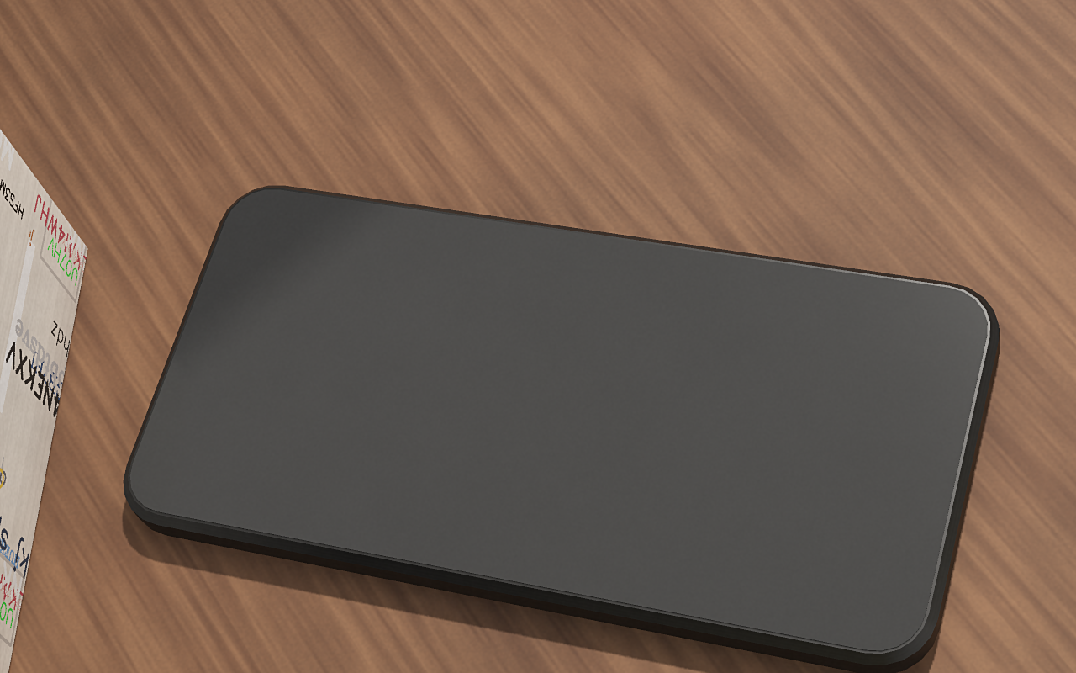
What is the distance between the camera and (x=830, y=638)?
0.397m

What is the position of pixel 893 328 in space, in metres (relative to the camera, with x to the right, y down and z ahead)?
(0.064, -0.001, 0.422)

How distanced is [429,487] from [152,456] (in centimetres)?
5.5

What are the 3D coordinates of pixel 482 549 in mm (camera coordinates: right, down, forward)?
(-10, 38, 418)

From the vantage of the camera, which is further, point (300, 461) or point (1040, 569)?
point (300, 461)

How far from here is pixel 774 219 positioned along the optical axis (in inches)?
17.61

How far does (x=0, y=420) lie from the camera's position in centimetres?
43.4

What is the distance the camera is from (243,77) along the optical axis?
0.490 meters

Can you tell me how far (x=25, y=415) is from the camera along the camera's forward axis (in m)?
0.444

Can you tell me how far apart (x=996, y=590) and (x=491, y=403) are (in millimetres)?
98

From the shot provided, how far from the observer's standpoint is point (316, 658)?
1.389 feet

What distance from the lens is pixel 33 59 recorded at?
503mm

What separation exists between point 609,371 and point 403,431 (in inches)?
1.57

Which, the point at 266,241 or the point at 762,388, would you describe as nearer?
the point at 762,388

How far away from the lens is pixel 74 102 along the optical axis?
496 millimetres

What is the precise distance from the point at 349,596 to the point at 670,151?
109 mm

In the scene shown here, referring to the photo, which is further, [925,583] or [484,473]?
[484,473]
